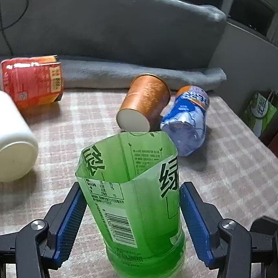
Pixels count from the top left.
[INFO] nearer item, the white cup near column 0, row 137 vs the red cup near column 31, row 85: the white cup
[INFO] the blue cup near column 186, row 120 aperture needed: 6.2 cm
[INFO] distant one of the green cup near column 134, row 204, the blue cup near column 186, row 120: the blue cup
